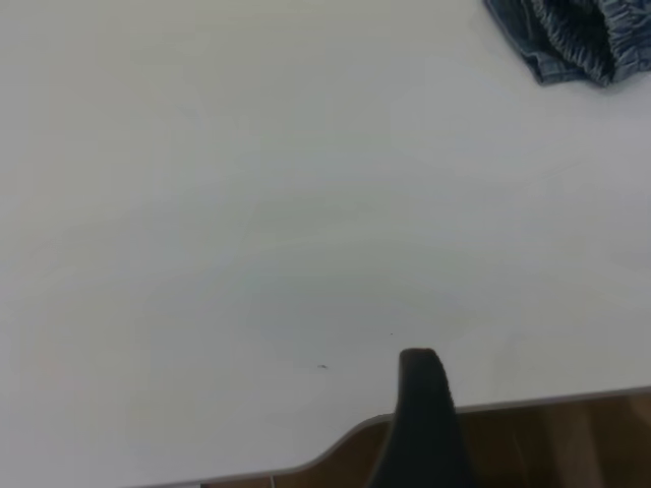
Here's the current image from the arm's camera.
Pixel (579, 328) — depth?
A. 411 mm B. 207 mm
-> A
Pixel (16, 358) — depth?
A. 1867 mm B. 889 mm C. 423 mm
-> C
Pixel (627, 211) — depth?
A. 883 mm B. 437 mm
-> B
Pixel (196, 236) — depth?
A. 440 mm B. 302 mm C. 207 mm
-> A
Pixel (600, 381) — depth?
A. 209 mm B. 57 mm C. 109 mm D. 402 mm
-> D
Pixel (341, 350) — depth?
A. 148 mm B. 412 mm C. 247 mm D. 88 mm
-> B
